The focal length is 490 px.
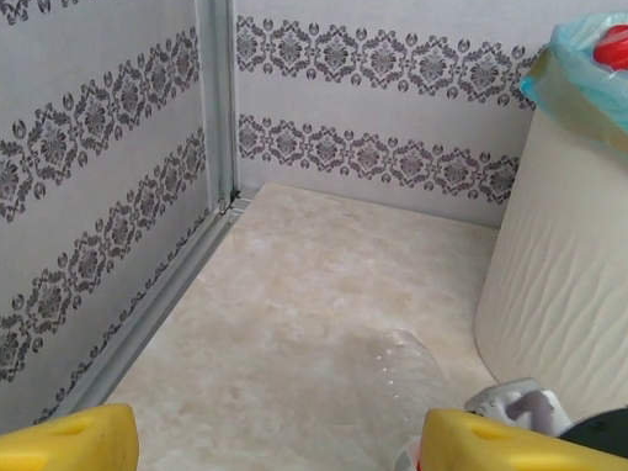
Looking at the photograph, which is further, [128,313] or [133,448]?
[128,313]

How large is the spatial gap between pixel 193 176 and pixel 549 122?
0.47 meters

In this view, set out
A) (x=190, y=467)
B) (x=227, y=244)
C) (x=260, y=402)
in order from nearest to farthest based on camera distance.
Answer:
(x=190, y=467) < (x=260, y=402) < (x=227, y=244)

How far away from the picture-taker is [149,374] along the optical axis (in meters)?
0.46

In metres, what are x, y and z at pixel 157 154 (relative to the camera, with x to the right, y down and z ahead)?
(-0.189, -0.097, 0.572)

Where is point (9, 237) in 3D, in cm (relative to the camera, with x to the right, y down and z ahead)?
(-24.5, 0.1, 37.0)

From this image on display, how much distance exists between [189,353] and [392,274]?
26.3 cm

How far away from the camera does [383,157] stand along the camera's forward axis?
0.69 m

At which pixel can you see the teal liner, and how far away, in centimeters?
(611, 88), 30.2 centimeters

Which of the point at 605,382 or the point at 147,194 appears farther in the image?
the point at 147,194

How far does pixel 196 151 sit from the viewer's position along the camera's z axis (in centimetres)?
67.7

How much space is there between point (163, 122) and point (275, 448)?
0.39 m

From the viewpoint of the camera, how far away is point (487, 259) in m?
0.64

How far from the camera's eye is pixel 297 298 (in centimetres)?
55.8

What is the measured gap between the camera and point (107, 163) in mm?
480

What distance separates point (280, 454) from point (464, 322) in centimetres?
25.8

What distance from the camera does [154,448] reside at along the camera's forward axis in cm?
40.0

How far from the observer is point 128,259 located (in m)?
0.56
